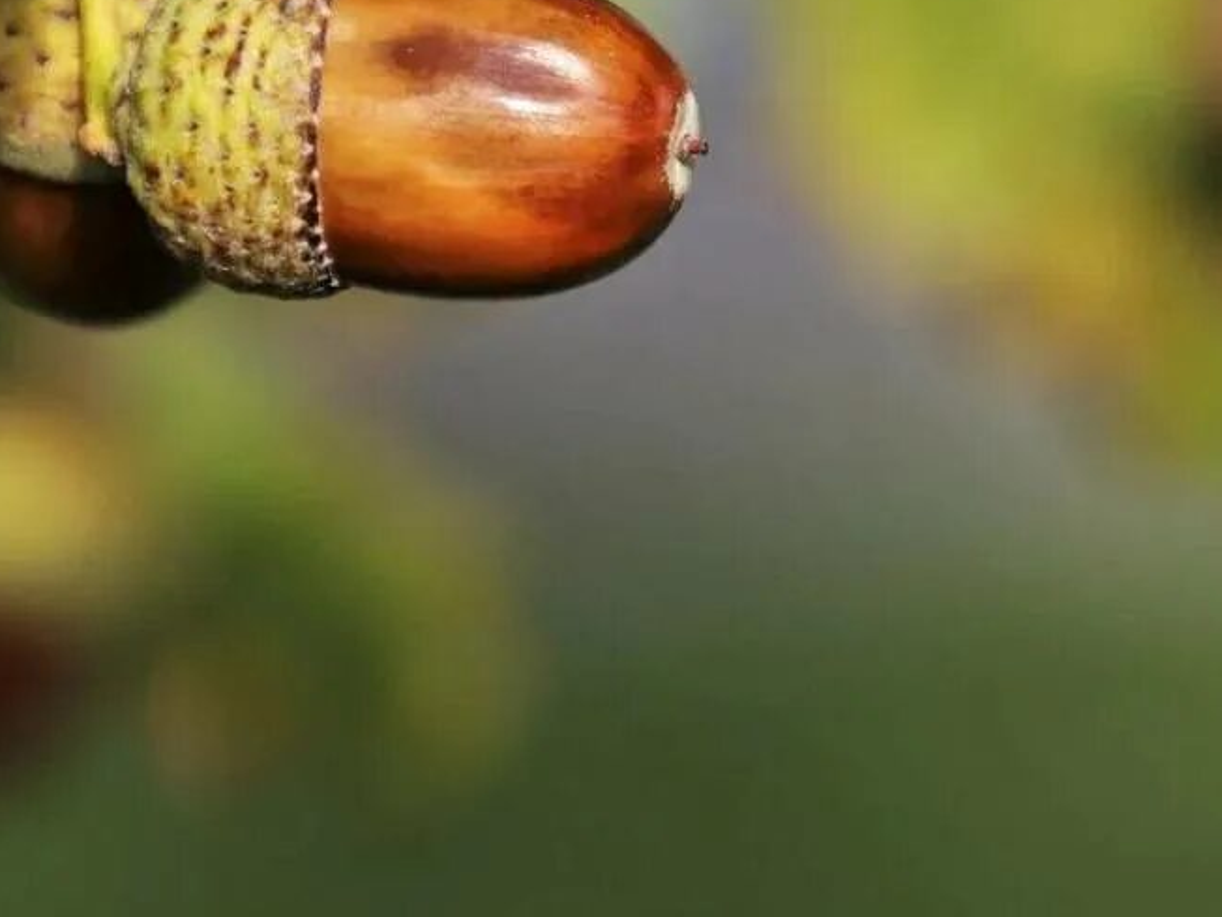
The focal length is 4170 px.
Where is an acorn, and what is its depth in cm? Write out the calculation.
Position in the image: (396, 124)
Endpoints: (119, 98), (703, 150)
Apparent size = √((703 − 119)² + (150 − 98)²) = 586 px
True size ≈ 2.9 cm
Depth = focal length × true size ÷ apparent size = 4170 × 2.9 ÷ 586 = 20.6 cm
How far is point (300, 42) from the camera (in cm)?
21.0
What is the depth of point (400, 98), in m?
0.21
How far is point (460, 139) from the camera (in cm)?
20.4
